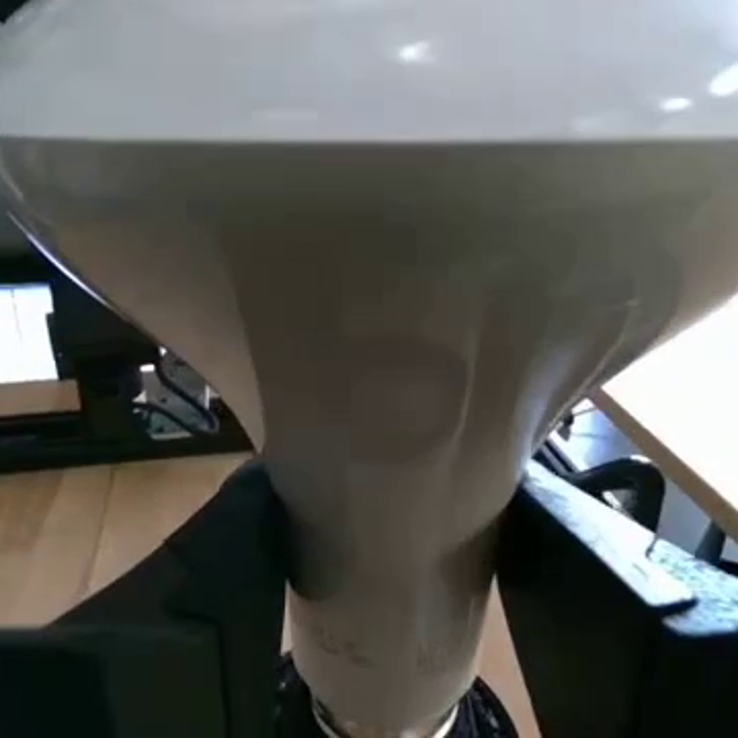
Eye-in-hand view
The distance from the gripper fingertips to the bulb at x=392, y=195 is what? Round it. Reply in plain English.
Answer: About 7 cm.
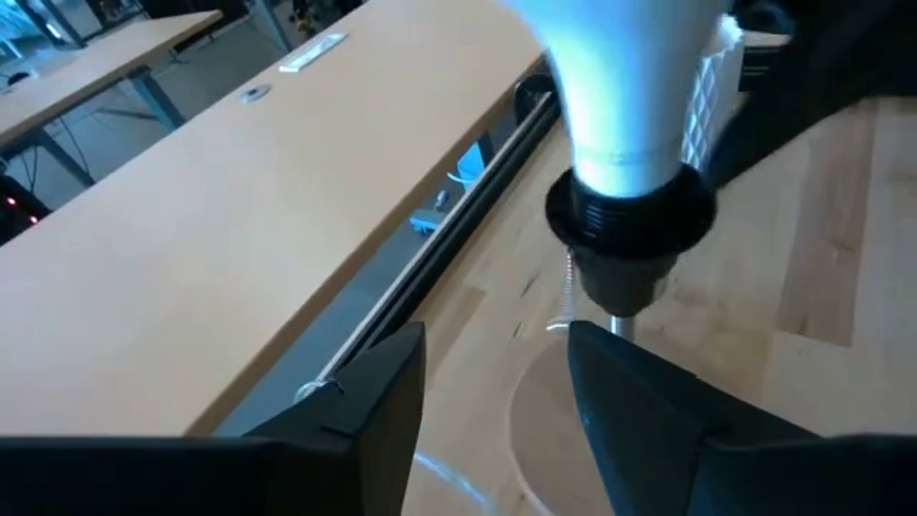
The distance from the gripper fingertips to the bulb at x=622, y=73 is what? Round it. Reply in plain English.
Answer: About 9 cm.
